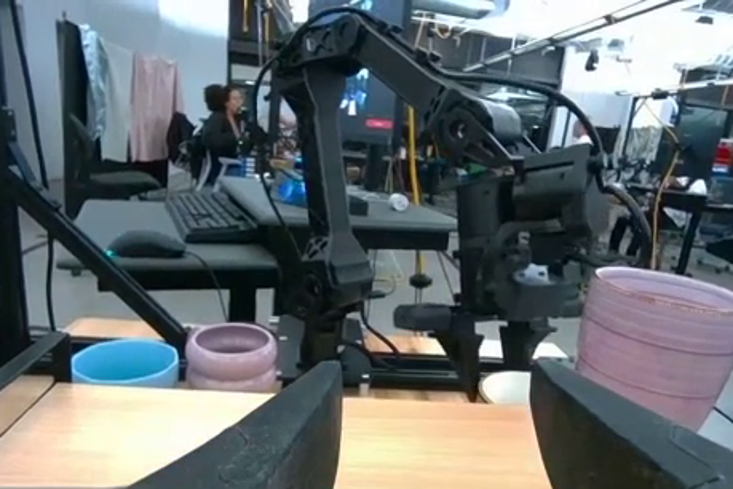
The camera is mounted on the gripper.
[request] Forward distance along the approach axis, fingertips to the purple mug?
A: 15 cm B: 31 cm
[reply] A: 15 cm
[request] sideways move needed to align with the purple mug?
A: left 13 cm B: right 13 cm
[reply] B: right 13 cm
